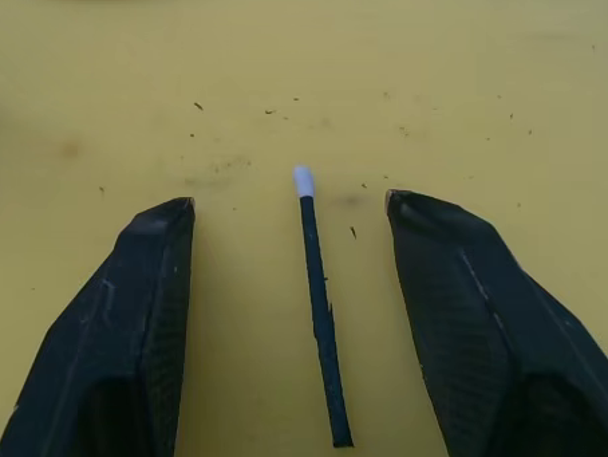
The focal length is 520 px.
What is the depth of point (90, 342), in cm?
6.3
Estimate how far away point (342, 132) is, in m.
0.128
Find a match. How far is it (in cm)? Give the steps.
Pixel: (316, 307)
Edges: (299, 166), (342, 447)
Size in the image = sqrt((342 - 299)^2 + (447 - 166)^2) = 284 px
Actual size ≈ 5.7 cm
Distance = focal length * actual size / size in the image = 520 * 5.7 / 284 = 10.4 cm
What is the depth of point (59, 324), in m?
0.066
